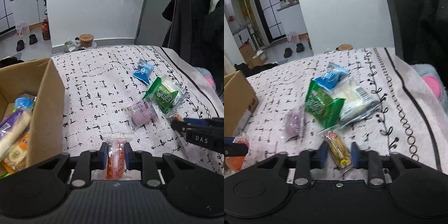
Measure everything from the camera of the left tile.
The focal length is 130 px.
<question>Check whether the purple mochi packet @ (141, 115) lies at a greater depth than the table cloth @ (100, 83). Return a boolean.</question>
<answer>false</answer>
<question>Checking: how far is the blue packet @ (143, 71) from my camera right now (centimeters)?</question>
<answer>27.6</answer>
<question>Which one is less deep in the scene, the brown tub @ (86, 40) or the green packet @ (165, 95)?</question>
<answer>green packet</answer>
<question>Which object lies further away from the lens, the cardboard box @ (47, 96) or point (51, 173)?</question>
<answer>cardboard box @ (47, 96)</answer>
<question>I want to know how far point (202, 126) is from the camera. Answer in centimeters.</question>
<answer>14.3</answer>
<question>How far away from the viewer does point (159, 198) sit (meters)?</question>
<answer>0.046</answer>
